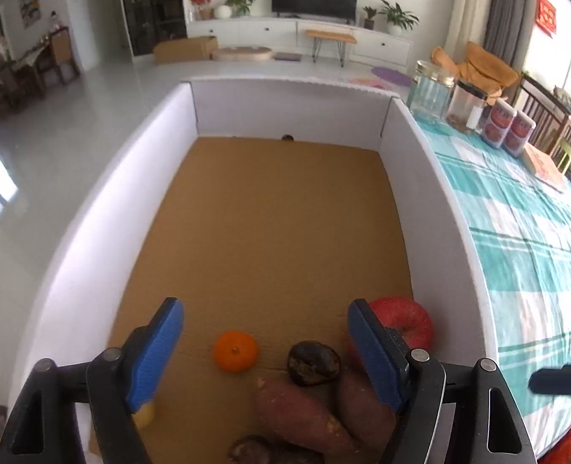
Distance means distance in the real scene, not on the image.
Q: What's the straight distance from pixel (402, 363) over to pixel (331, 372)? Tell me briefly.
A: Pixel (402, 363) and pixel (331, 372) sit about 100 mm from each other.
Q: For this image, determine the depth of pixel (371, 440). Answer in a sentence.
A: The estimated depth of pixel (371, 440) from the camera is 132 mm.
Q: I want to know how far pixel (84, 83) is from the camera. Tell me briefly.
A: The camera sees pixel (84, 83) at a depth of 2118 mm.
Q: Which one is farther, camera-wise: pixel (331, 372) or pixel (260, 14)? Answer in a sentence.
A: In this photo, of pixel (331, 372) and pixel (260, 14), the more distant one is pixel (260, 14).
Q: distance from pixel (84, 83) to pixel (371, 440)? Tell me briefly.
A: Pixel (84, 83) and pixel (371, 440) sit about 3809 mm from each other.
